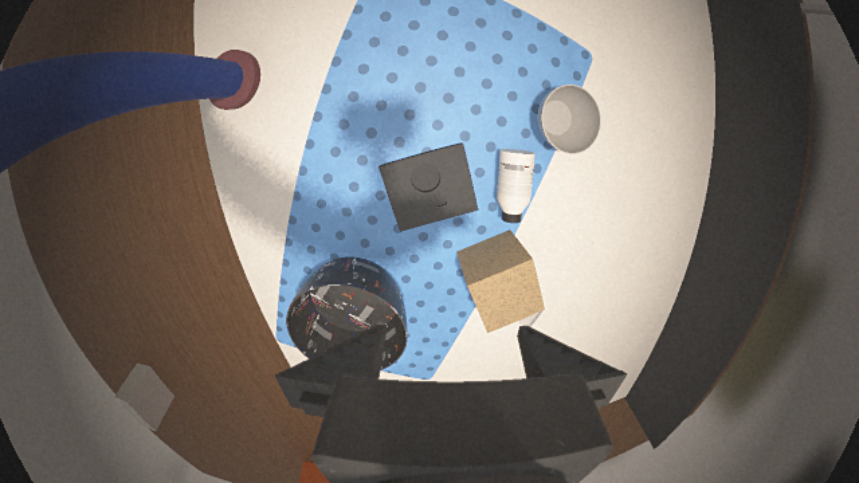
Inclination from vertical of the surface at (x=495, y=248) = 0°
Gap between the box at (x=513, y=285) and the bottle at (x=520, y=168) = 2.6 centimetres
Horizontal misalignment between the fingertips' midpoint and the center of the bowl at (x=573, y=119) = 21.9 centimetres
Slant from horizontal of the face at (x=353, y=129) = 0°
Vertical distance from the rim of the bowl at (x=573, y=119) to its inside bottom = 4.7 centimetres
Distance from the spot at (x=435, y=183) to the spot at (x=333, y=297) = 25.5 centimetres
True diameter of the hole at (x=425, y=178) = 4.0 centimetres
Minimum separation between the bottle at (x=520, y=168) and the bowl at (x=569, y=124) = 2.4 centimetres
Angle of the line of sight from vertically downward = 26°
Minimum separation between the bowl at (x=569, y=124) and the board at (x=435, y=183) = 10.5 centimetres
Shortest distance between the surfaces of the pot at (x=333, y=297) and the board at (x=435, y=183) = 6.6 centimetres
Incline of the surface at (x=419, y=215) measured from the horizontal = 0°
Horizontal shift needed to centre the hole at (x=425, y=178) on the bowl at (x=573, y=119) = 21.2 centimetres
